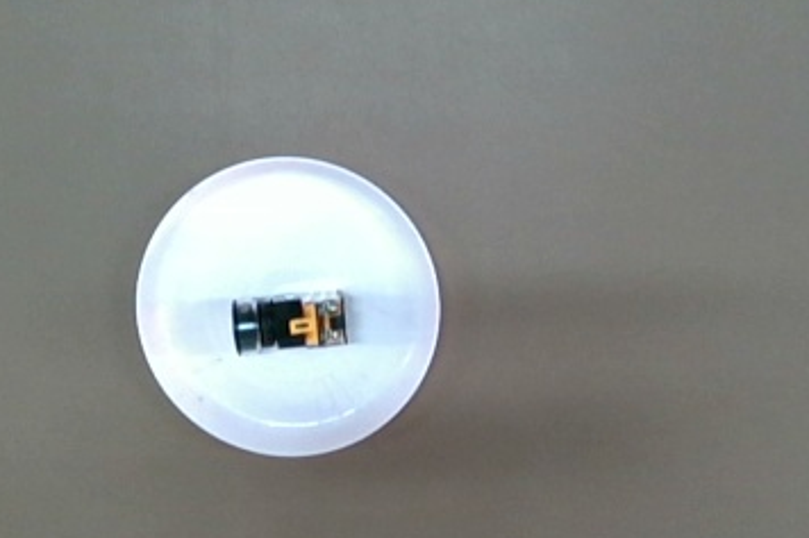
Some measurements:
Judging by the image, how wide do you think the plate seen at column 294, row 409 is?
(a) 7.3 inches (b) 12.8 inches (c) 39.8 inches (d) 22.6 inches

a

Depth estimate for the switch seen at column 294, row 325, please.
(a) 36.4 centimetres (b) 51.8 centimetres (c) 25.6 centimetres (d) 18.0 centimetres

b

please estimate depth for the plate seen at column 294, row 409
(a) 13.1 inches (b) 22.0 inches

b

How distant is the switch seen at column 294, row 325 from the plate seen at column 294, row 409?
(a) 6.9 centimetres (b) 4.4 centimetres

a

